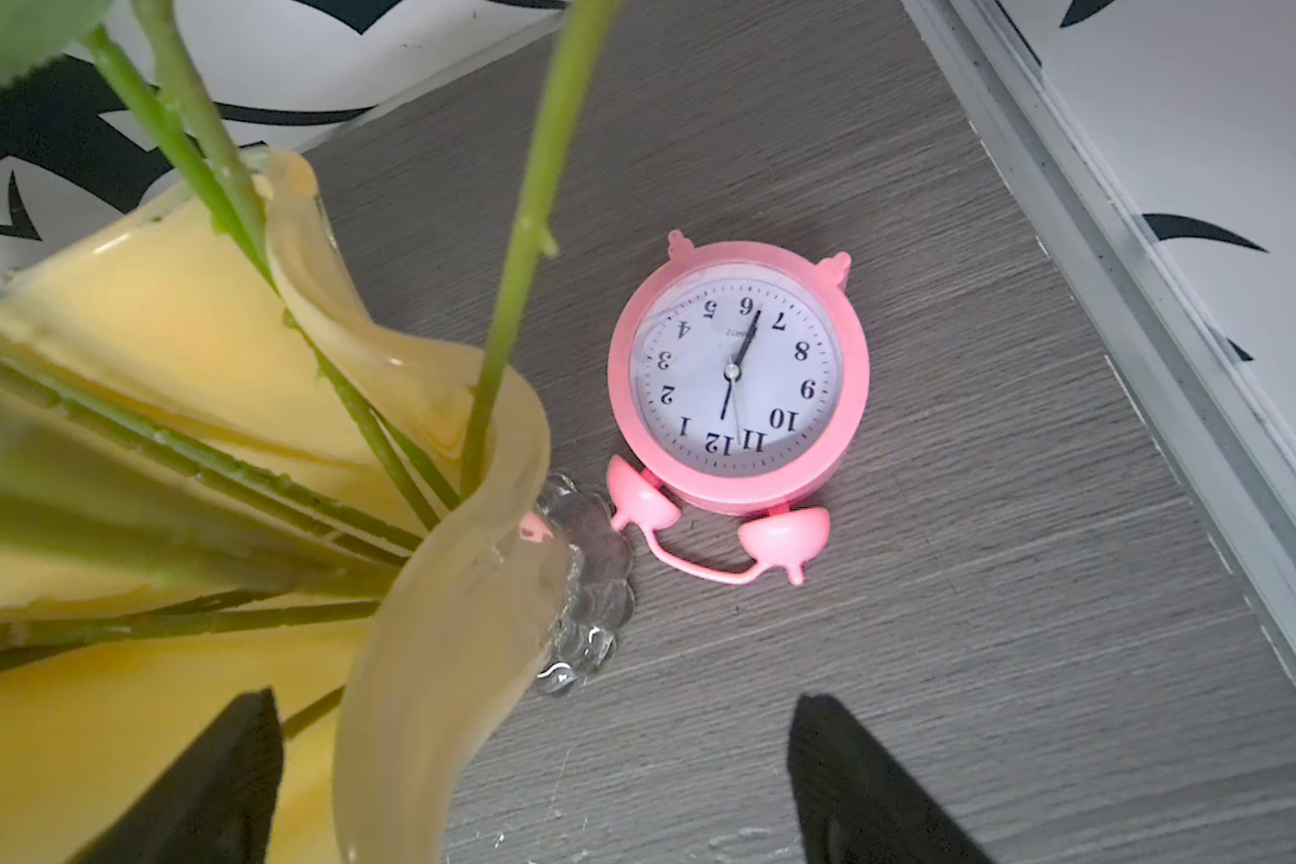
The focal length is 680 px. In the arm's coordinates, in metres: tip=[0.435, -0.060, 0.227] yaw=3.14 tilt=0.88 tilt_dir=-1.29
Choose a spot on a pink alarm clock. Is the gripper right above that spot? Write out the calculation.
Pink alarm clock: at (735, 341)
Going straight down, the gripper lands at: (730, 658)
Offset right in the image ≈ 0.015 m
Offset up in the image ≈ 0.120 m
Image right, in the arm's axes = (cos(yaw), sin(yaw)) = (cos(3.14), sin(3.14)) = (-1.000, 0.002)
Image up, in the arm's axes = (-sin(yaw), cos(yaw)) = (-0.002, -1.000)
Move = offset right × image right + offset up × image up = 0.015 × (-1.000, 0.002) + 0.120 × (-0.002, -1.000) = (-0.015, -0.120) m
Target = tip + move = (0.435, -0.060) + (-0.015, -0.120) = (0.420, -0.180) m
Length of the move = √((-0.015)² + (-0.120)²) = 0.121 m
Lined up (within 0.02 m)? 0.121 ≥ 0.02, so no
